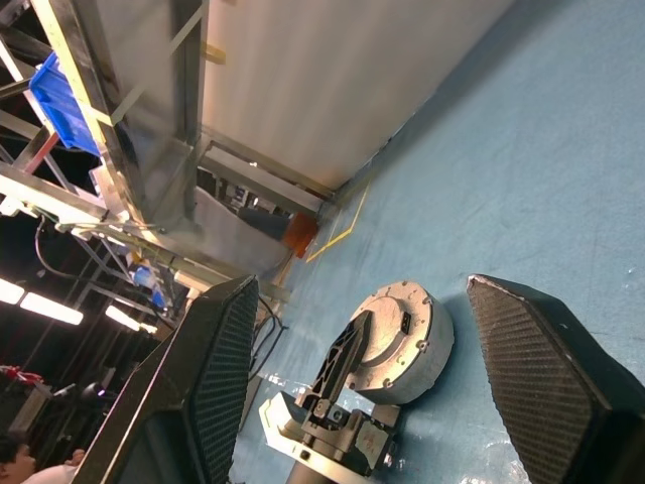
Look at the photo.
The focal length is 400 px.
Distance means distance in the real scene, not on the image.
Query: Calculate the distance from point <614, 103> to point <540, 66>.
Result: Straight line: 0.134 meters.
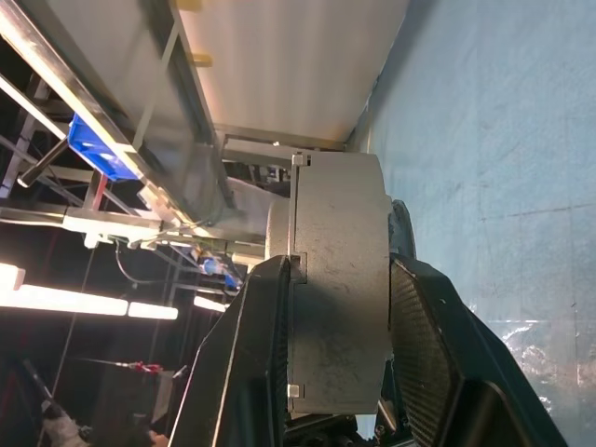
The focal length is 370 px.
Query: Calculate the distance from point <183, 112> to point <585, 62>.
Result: Straight line: 0.736 meters.
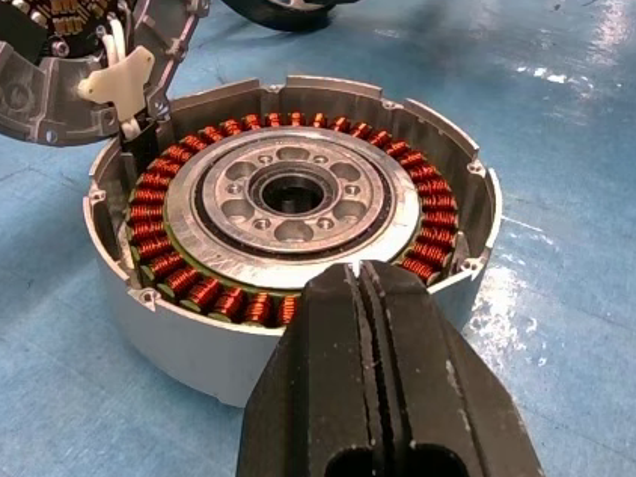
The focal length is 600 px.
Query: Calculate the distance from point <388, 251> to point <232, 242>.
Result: Straight line: 0.033 meters.
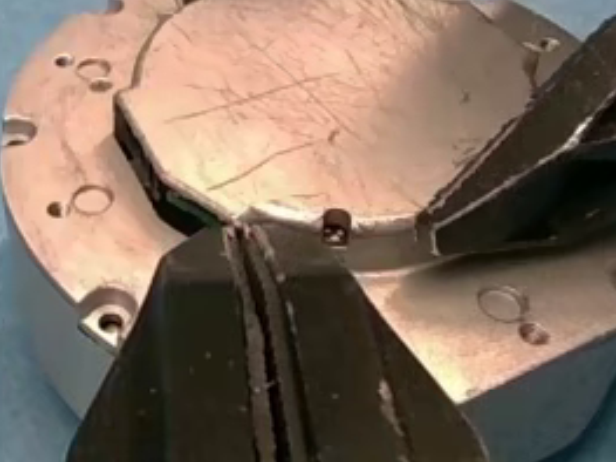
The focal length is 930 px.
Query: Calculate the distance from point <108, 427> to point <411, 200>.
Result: Straight line: 0.056 meters.
